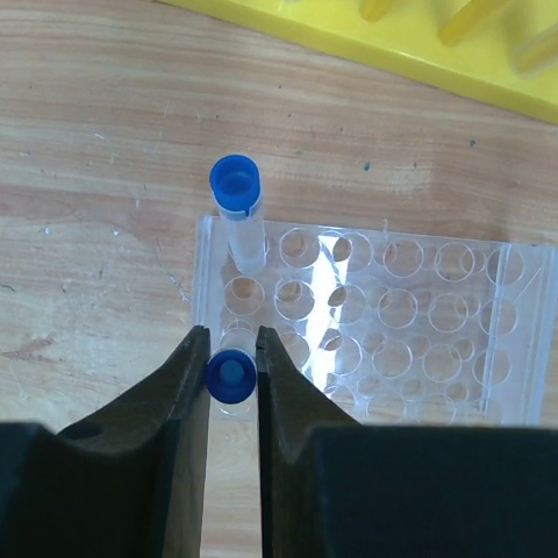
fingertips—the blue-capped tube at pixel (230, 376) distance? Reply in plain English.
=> Estimated at 3.2 cm.
